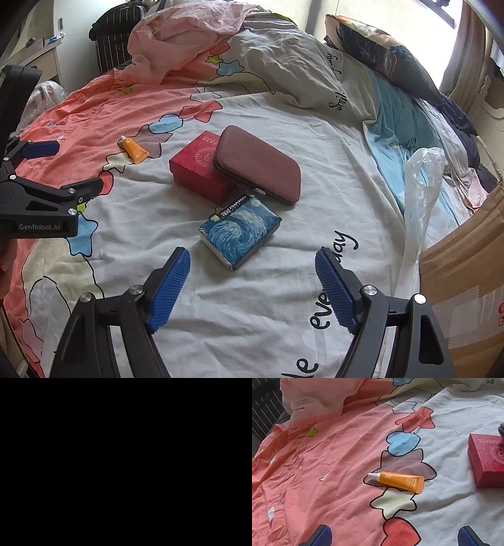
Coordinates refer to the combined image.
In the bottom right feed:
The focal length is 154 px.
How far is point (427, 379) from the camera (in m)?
0.314
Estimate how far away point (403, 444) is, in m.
0.238
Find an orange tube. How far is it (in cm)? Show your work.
Position in the image: (398, 482)
Edges: (375, 479), (423, 485)
Size in the image = √((423 − 375)² + (485 − 479)²) = 48 px
Physical size ≈ 6.2 cm
Distance from the camera = focal length × physical size ÷ size in the image = 154 × 6.2 ÷ 48 = 19.9 cm
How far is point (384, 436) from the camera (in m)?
0.261
